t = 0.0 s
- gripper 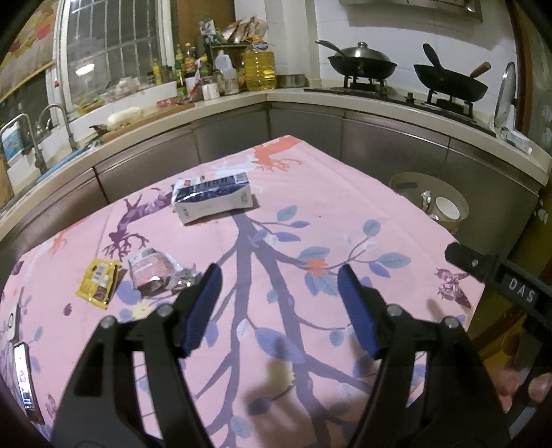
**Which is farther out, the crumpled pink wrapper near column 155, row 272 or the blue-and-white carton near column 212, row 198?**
The blue-and-white carton

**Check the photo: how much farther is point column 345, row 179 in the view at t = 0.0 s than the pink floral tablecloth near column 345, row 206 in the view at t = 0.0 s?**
2.3 inches

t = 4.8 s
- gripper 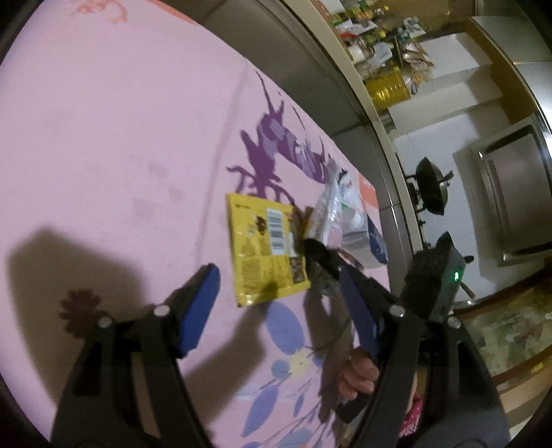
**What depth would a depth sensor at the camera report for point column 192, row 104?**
5.4 inches

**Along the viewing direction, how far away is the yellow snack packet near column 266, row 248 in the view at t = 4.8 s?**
6.3 inches

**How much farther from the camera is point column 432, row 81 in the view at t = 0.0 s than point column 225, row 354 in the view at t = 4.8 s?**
14.5 inches

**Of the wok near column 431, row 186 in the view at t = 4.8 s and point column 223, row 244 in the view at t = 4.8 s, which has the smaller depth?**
Point column 223, row 244 in the view at t = 4.8 s

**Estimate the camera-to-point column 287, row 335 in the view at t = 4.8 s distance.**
6.2 inches

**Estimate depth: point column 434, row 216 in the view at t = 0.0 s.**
14.7 inches

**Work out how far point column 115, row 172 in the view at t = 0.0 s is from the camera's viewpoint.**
20.5 inches

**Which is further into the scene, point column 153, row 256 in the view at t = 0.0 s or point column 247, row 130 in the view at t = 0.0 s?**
Point column 247, row 130 in the view at t = 0.0 s

